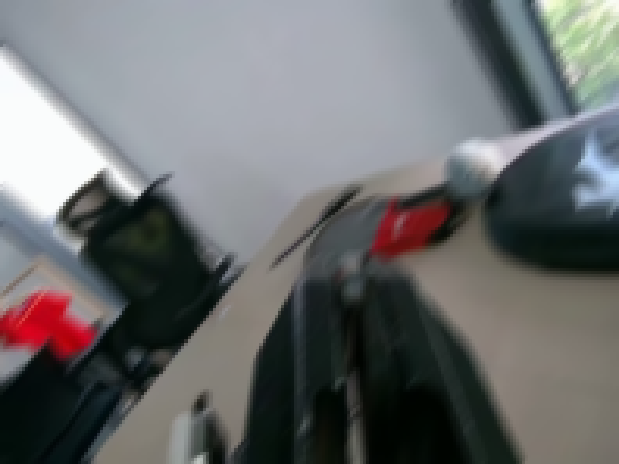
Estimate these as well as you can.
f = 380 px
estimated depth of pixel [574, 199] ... 35.5 cm.
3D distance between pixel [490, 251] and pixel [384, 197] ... 27.5 cm.
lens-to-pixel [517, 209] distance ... 40.1 cm.
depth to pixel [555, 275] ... 34.8 cm.
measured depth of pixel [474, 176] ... 46.4 cm.
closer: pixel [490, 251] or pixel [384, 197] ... Pixel [490, 251].
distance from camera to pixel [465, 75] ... 75.1 cm.
